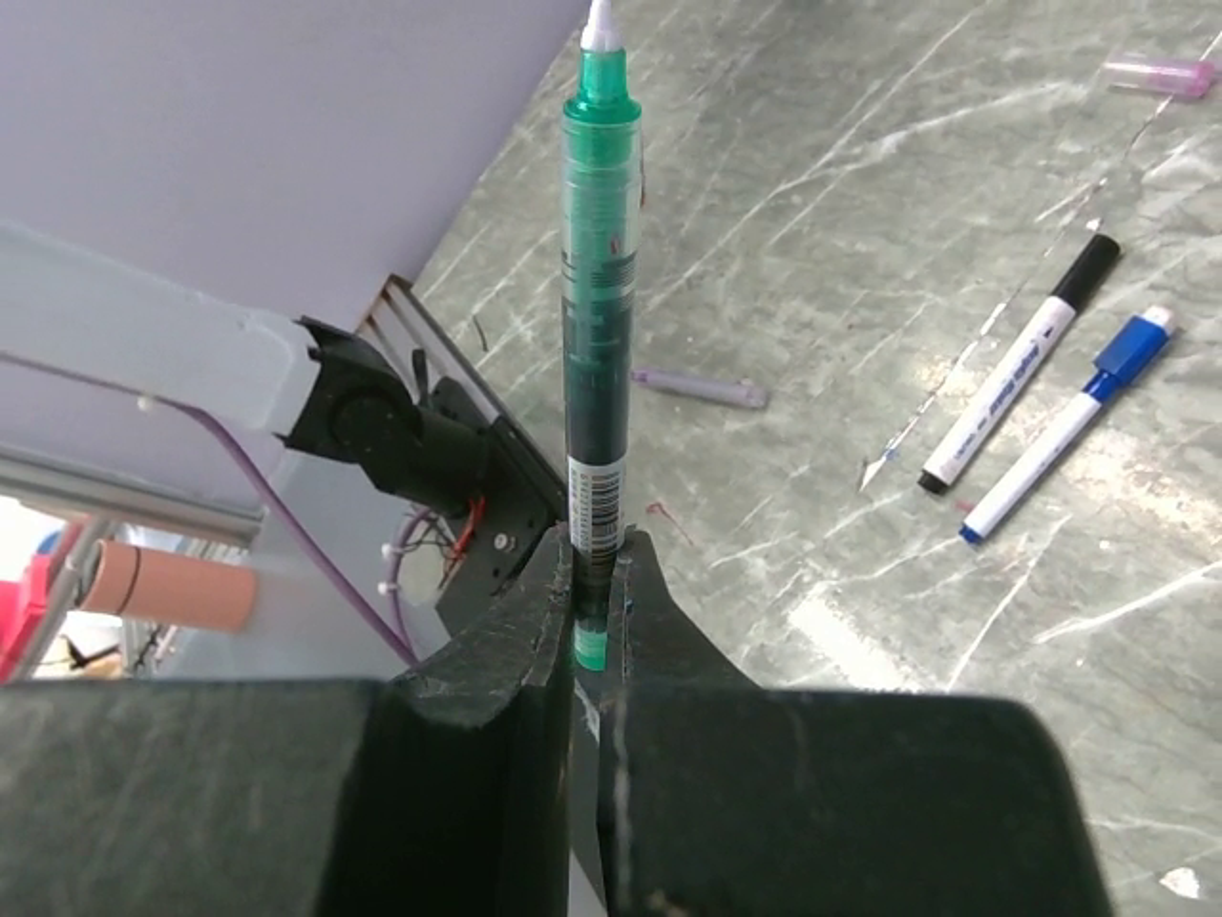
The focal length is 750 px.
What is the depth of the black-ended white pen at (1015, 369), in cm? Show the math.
Physical span: about 12.3 cm
Opposite edges: (926, 490), (1112, 240)
Span in pixels = sqrt((1112 - 926)^2 + (490 - 240)^2) = 312 px
Depth = focal length * physical span / span in pixels = 750 * 12.3 / 312 = 29.6 cm
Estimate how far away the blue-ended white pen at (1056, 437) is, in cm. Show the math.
Physical span: about 11.0 cm
Opposite edges: (969, 540), (1166, 310)
Span in pixels = sqrt((1166 - 969)^2 + (540 - 310)^2) = 303 px
Depth = focal length * physical span / span in pixels = 750 * 11.0 / 303 = 27.2 cm
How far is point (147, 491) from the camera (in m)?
0.70
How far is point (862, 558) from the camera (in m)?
0.33
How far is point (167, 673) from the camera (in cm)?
80.3
